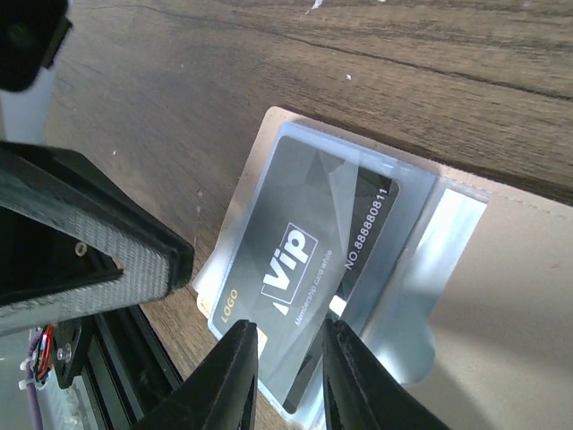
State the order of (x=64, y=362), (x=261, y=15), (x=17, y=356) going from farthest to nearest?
(x=17, y=356), (x=64, y=362), (x=261, y=15)

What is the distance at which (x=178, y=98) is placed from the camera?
0.734 ft

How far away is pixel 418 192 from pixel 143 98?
0.23 m

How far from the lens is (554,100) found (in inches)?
3.47

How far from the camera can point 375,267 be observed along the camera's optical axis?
0.10 m

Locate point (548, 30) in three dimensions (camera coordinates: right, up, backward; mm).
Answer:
(69, 48, -91)

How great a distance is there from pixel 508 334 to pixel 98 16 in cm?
44.6

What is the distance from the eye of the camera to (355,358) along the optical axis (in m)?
0.07

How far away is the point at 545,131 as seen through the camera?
0.09 meters

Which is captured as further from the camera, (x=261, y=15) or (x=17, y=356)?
(x=17, y=356)

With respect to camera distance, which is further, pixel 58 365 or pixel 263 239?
pixel 58 365

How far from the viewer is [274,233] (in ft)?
0.43

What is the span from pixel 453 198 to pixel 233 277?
8.9 cm

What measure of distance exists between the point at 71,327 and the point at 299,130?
0.27 meters

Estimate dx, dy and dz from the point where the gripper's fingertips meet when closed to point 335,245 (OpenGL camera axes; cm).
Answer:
(1.5, 2.4, -1.7)

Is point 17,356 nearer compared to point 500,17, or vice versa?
point 500,17

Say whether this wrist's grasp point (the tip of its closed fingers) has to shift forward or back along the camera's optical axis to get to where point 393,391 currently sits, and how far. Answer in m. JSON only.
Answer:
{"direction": "back", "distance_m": 0.036}

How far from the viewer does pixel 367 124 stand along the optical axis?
0.12 m

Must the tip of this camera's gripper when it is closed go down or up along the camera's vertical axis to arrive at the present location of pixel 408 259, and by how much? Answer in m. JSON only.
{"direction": "up", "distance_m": 0.022}

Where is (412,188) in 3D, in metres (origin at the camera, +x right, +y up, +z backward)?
(0.037, 0.008, -0.100)

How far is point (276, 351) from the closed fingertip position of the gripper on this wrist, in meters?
0.03

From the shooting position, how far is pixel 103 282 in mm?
111

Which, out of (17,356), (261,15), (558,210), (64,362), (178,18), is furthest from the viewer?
(17,356)

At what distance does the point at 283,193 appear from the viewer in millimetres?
130

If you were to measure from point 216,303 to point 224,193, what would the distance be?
5.6cm

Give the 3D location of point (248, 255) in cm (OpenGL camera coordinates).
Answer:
(-1.4, -1.6, -14.0)
